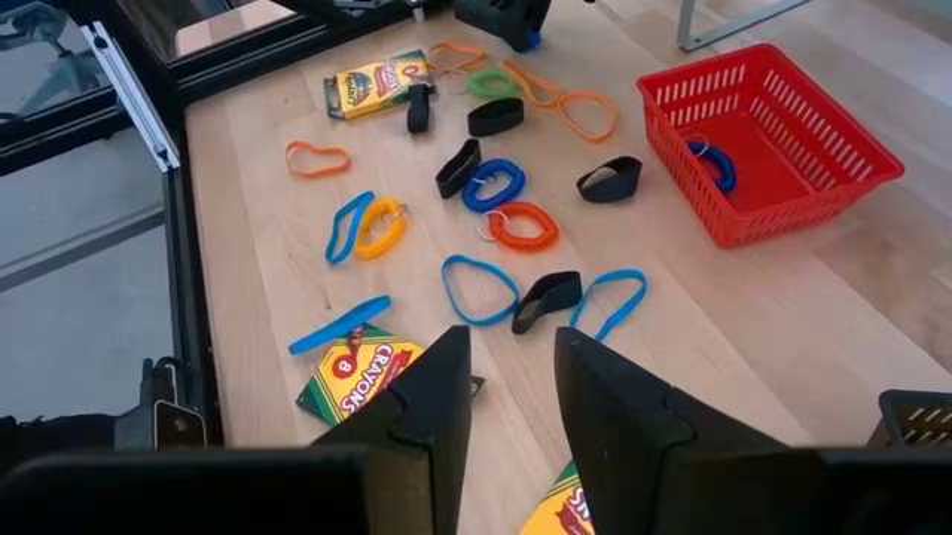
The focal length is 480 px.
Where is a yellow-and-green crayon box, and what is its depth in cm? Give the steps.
Location: (365, 89)
Edges: (326, 101), (428, 69)
Size in pixels = sqrt((428 - 326)^2 + (101 - 69)^2) = 107 px
Physical size: about 11.3 cm
Depth = focal length * physical size / size in pixels = 480 * 11.3 / 107 = 50.7 cm
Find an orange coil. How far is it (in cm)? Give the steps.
Location: (513, 208)
Edges: (490, 225), (557, 225)
Size in pixels = 557 - 490 = 67 px
Physical size: about 5.3 cm
Depth = focal length * physical size / size in pixels = 480 * 5.3 / 67 = 38.0 cm
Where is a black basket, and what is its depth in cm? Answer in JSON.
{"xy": [914, 425], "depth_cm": 23.6}
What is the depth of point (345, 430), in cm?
6.1
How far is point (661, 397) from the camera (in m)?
0.072
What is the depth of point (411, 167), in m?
0.446
